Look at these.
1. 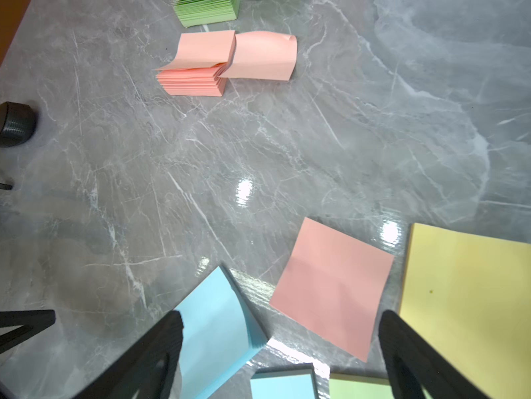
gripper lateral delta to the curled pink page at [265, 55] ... Left: 1.9 cm.
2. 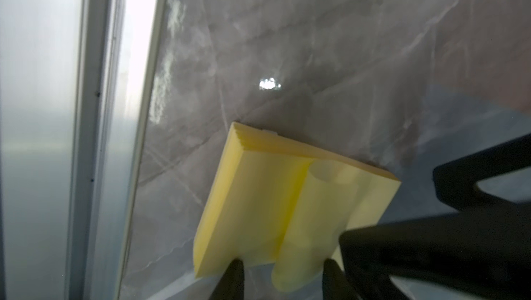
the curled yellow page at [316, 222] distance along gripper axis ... 0.6 cm.
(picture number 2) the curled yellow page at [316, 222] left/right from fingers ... Right: 1.2 cm.
